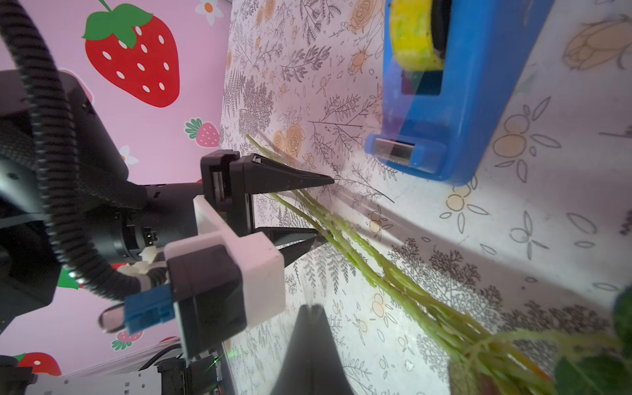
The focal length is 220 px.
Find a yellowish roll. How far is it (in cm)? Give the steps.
Location: (415, 55)
Edges: (391, 39), (431, 32)
Span in the image = sqrt((431 - 391)^2 + (39 - 32)^2) = 41 px
True span ≈ 1.7 cm
Distance = focal length * true span / span in the image = 220 * 1.7 / 41 = 9.1 cm
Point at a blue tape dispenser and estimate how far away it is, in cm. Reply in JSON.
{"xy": [444, 107], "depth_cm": 10.7}
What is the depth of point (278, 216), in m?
0.308
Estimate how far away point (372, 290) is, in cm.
17.9
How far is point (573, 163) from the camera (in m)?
0.095
